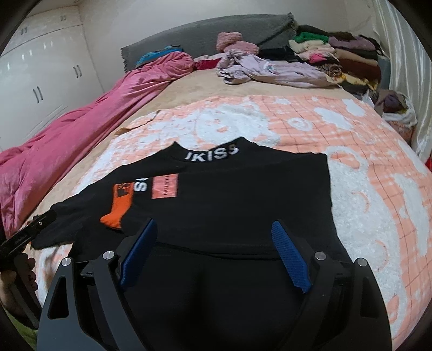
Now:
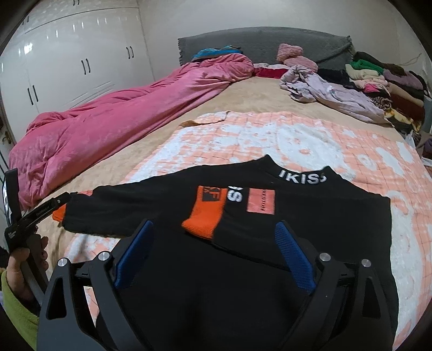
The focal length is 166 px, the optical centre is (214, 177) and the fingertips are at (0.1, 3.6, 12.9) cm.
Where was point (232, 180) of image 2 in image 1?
[143, 173]
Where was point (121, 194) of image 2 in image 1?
[65, 207]
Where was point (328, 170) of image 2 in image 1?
[241, 141]
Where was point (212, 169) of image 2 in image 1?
[128, 167]
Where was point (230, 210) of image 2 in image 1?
[138, 200]
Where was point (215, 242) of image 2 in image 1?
[123, 230]
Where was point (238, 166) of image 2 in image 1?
[148, 159]
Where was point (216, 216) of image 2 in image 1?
[125, 207]
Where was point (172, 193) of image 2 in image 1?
[98, 196]
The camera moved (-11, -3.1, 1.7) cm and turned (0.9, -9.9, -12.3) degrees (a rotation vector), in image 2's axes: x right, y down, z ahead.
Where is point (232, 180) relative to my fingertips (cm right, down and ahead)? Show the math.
Same point in image 1: (143, 173)
Lens distortion: too large to triangulate
Estimated depth ≈ 28.7 cm
Right of the camera = (x − centre x) × depth / focal length = (232 − 214) × 28.7 / 166 = 3.1 cm
Down from the camera = (y − centre y) × depth / focal length = (180 − 177) × 28.7 / 166 = 0.5 cm
Offset = (right, down, depth) − fingertips = (3.1, 0.5, 28.7) − (0.1, 3.6, 12.9) = (3.0, -3.1, 15.8) cm
If I closed now, would that point be between the fingertips? no
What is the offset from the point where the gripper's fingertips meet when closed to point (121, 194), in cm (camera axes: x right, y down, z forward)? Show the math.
Same point in image 1: (65, 207)
Lens distortion: too large to triangulate
Estimated depth ≈ 30.4 cm
Right of the camera ≈ -19.5 cm
Down from the camera ≈ 3.5 cm
Offset = (right, down, depth) − fingertips = (-19.5, 3.5, 30.4) − (0.1, 3.6, 12.9) = (-19.6, -0.1, 17.5) cm
If I closed now, would that point be between the fingertips? no
